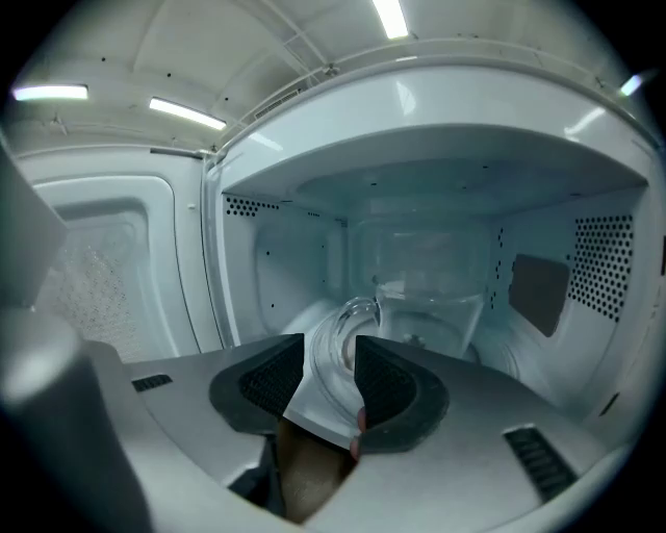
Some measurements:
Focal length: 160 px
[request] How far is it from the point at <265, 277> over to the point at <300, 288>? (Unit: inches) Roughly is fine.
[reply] 3 inches.
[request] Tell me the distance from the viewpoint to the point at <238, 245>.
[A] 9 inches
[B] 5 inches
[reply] B
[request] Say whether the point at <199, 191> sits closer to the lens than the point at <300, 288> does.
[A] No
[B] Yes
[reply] B
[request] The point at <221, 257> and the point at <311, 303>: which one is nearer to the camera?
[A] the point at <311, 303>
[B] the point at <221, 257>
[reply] B
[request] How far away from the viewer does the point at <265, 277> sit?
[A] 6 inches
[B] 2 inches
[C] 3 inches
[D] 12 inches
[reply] A
